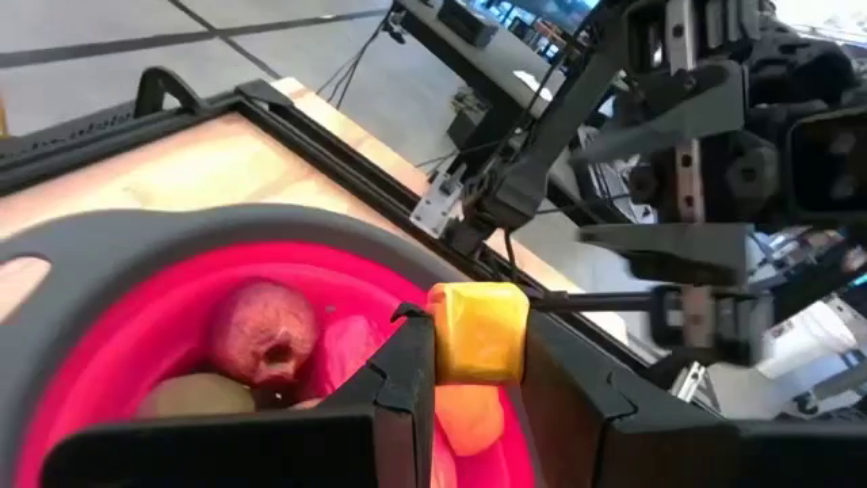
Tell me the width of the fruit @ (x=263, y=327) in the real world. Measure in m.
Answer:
about 0.039 m
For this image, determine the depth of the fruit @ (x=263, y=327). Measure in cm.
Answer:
about 16.6 cm
